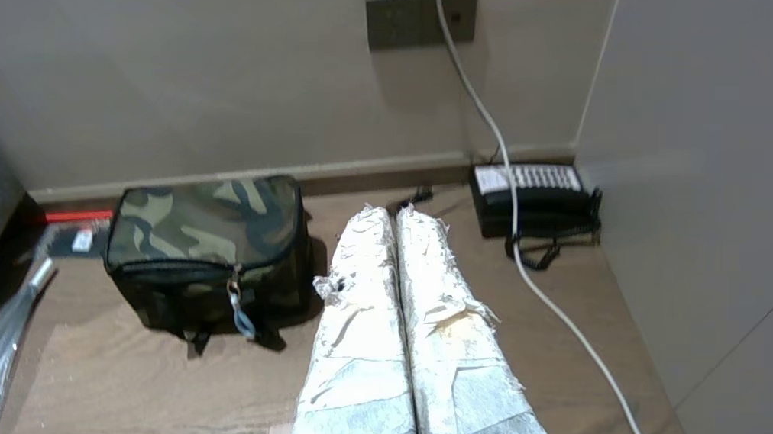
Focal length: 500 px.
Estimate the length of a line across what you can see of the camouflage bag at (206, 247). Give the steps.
True size ≈ 26.0 cm
Edge pixels: (201, 183), (213, 331)
Size in the image = √((213 − 201)² + (331 − 183)²) = 148 px
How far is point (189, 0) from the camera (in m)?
0.761
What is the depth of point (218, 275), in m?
0.763
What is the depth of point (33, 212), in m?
1.085
